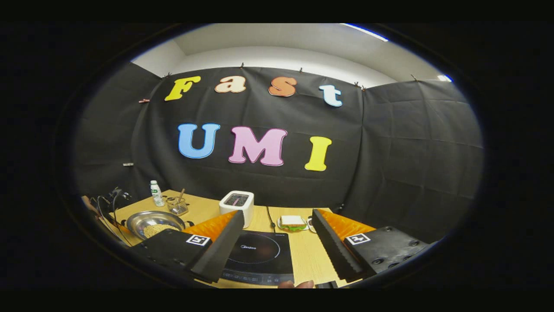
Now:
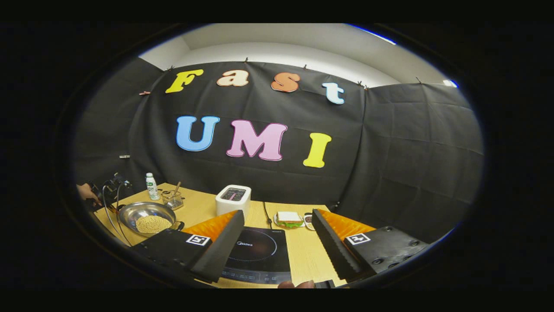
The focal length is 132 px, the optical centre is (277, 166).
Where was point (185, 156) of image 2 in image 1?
[188, 163]
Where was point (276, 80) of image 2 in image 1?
[273, 85]
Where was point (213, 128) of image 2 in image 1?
[214, 136]
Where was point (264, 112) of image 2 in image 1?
[263, 118]
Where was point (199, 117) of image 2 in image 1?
[199, 124]
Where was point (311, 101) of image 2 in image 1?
[309, 105]
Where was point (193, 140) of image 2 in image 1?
[195, 147]
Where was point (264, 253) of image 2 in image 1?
[267, 256]
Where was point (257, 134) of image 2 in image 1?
[257, 140]
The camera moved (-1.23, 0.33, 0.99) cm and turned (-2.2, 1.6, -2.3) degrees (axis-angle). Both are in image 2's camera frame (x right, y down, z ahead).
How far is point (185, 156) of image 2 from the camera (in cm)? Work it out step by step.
In image 1: (188, 163)
Lens distortion: too large to triangulate
Depth ~ 82.7 cm
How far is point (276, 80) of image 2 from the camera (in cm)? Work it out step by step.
In image 1: (273, 85)
Lens distortion: too large to triangulate
Depth ~ 76.2 cm
